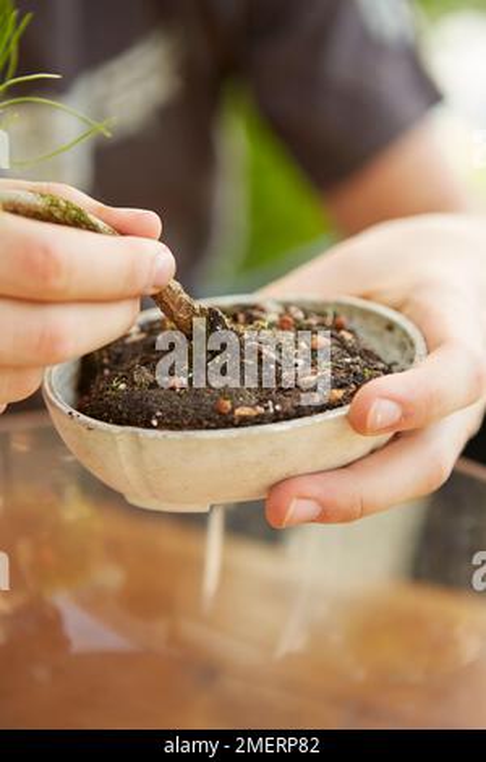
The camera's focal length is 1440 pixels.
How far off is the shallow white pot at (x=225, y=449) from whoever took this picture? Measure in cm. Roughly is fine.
45

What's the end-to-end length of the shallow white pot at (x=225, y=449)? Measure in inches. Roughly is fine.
4

